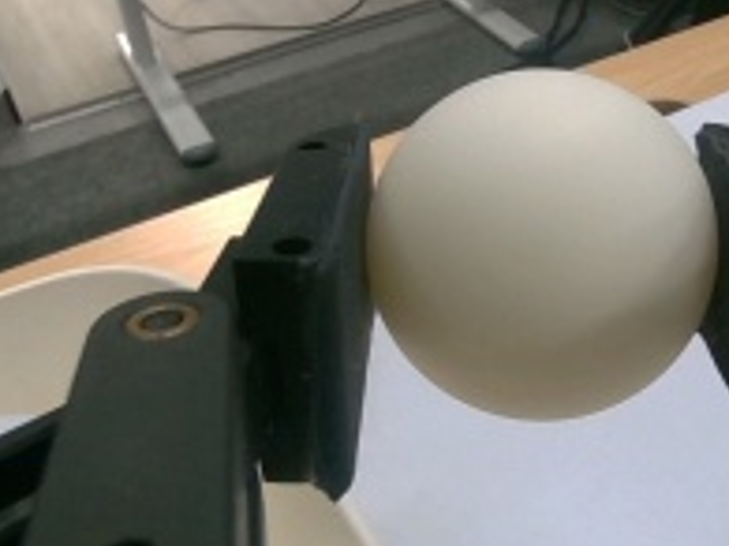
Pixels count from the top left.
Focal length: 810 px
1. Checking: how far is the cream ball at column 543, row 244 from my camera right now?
93 mm
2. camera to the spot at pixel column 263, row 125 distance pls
1723 mm
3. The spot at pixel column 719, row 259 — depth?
98 mm
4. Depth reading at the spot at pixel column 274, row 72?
1871 mm
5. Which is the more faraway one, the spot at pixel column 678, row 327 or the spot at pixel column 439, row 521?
the spot at pixel column 439, row 521
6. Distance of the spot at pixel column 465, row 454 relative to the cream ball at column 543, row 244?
246 mm
